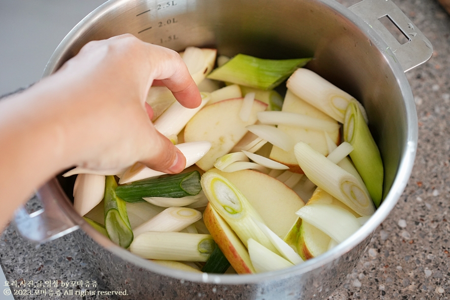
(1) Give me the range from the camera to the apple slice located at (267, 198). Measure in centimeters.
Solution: 32.9 cm
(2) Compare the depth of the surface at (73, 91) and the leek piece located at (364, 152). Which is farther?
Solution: The leek piece located at (364, 152)
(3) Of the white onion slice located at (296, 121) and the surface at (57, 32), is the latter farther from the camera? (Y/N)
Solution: Y
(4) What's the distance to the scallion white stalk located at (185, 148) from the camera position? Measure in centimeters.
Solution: 32.9 cm
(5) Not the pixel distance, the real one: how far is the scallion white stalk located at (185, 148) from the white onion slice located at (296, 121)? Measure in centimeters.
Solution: 7.5 cm
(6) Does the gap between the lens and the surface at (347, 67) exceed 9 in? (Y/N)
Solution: Y
